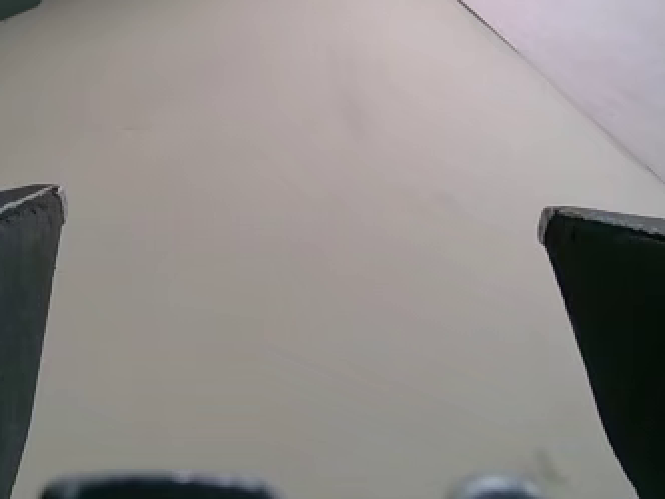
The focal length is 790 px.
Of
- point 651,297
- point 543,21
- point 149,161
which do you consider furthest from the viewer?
point 543,21

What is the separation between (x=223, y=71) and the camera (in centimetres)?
31.2

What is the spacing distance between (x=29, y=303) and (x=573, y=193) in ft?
0.770

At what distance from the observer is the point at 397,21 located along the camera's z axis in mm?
346

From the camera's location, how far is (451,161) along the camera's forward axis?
11.53 inches

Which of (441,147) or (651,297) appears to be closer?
(651,297)

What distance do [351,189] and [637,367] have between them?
195 millimetres

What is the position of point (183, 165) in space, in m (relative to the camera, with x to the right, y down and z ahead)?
(-0.053, -0.030, 0.277)

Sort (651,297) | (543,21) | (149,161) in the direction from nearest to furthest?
(651,297)
(149,161)
(543,21)

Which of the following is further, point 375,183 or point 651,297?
point 375,183

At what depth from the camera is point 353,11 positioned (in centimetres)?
34.7

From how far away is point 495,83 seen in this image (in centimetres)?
32.4

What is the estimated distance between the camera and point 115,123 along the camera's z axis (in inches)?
11.31

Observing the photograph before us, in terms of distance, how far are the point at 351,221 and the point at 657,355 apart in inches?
7.38

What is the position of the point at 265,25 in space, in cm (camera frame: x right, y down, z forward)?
(-2.9, -9.7, 33.4)

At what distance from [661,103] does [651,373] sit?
0.268 metres

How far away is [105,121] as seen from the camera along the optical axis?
0.943ft

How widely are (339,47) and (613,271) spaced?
255mm

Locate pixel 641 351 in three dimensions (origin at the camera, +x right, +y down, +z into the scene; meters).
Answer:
(0.032, 0.010, 0.087)

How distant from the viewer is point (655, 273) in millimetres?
84

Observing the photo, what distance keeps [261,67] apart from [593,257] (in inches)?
9.43

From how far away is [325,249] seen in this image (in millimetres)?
259
